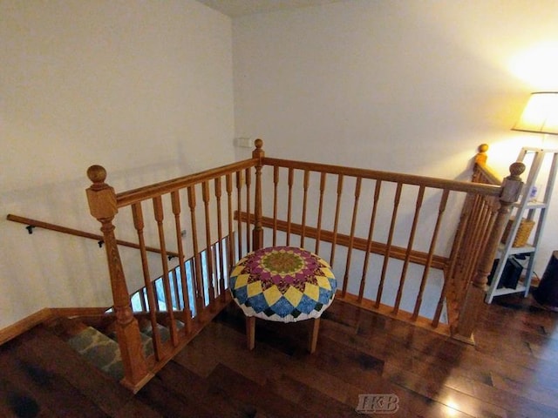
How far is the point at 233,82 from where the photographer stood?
3102mm

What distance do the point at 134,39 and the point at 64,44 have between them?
524 millimetres

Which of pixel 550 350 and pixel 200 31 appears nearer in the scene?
pixel 550 350

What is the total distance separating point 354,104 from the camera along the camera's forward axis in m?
2.59

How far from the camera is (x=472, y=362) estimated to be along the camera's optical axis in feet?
5.04

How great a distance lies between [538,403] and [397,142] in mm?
1932

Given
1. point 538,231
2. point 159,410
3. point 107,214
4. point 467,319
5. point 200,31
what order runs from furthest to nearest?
point 200,31, point 538,231, point 467,319, point 159,410, point 107,214

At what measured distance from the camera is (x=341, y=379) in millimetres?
1433

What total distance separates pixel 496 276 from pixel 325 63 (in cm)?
227

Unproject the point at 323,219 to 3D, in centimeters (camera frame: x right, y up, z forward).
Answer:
(49, -11, 306)

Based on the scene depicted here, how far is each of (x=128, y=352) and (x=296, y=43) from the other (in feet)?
8.97

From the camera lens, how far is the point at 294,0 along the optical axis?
93.9 inches

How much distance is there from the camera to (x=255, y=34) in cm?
281

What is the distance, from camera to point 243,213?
349 centimetres

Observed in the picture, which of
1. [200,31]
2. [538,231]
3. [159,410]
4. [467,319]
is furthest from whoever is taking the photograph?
[200,31]

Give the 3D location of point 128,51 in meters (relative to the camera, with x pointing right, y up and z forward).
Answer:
(-1.11, 1.17, 2.09)

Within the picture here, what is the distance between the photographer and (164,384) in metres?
1.38

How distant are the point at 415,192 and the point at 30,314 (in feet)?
10.0

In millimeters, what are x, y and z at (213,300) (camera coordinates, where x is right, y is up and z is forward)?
(-436, -609, 1865)

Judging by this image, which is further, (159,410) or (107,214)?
(159,410)

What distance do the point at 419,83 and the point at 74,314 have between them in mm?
3228

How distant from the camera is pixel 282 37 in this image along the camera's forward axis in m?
2.69

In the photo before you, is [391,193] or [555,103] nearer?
[555,103]
